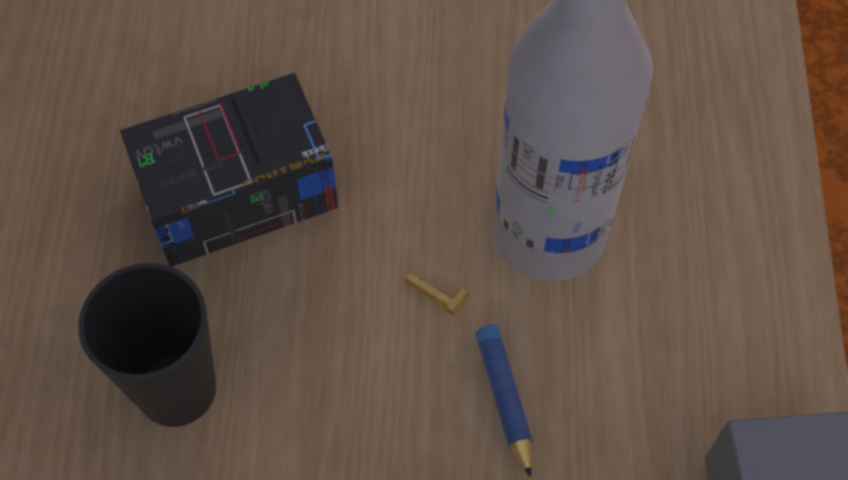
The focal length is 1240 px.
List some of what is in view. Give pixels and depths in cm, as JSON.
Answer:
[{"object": "box", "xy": [232, 168], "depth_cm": 76.9}, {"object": "hex key", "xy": [437, 294], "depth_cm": 79.3}]

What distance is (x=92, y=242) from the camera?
819mm

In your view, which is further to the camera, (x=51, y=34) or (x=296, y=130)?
(x=51, y=34)

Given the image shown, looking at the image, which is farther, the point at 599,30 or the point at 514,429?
the point at 514,429

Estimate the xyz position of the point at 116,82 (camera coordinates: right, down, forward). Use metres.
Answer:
(-0.217, -0.111, 0.878)

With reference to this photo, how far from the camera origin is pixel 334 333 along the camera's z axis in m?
0.789

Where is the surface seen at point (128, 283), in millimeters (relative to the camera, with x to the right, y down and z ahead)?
(-167, 25, 700)

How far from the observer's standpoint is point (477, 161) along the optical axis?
0.848m

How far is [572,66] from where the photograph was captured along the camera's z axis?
621 mm

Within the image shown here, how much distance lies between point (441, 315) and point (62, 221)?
261mm

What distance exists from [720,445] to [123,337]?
0.352 meters

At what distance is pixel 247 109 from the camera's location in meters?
0.790

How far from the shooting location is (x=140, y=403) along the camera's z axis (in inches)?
28.07

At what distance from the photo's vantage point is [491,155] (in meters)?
0.850

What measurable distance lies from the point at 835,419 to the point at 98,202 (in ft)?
1.592

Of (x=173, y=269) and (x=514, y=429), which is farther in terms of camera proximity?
(x=514, y=429)

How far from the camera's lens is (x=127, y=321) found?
28.56 inches

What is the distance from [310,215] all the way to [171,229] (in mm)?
98
